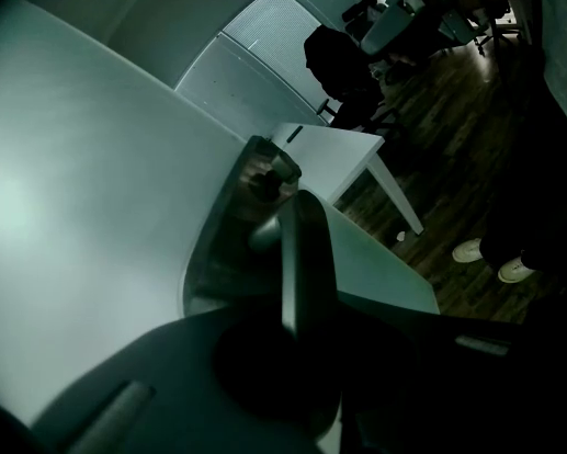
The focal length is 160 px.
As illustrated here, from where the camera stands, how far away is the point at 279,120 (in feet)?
7.345

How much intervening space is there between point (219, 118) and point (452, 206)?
281.0cm

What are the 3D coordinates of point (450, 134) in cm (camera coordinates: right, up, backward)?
(120.8, 66.3, -72.3)

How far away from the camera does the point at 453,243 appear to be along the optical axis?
24.19 inches

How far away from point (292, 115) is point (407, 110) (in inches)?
65.86

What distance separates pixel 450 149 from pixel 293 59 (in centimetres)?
236.6

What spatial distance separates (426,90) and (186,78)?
3.009 m

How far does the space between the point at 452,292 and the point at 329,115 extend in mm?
2813

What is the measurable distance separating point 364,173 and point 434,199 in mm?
710

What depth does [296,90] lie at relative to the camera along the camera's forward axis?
1987 mm

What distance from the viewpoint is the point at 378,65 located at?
1432 mm

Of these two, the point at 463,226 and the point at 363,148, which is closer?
the point at 363,148

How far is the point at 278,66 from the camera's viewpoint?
5.696ft

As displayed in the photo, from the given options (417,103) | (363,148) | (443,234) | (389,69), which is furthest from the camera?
(389,69)

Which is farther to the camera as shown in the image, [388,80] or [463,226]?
[388,80]

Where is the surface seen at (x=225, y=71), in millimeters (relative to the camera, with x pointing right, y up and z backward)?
(-905, 2113, -1706)

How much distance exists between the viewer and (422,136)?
92.9cm

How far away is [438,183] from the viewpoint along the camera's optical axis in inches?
30.05

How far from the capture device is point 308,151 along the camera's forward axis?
763 millimetres

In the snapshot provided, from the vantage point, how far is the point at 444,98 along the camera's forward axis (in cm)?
77.4

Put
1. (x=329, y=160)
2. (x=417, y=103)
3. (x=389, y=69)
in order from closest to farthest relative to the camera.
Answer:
(x=329, y=160), (x=417, y=103), (x=389, y=69)

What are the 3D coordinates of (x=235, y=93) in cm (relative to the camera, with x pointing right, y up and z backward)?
(-75.6, 186.1, -191.0)

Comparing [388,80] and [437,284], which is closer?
[437,284]
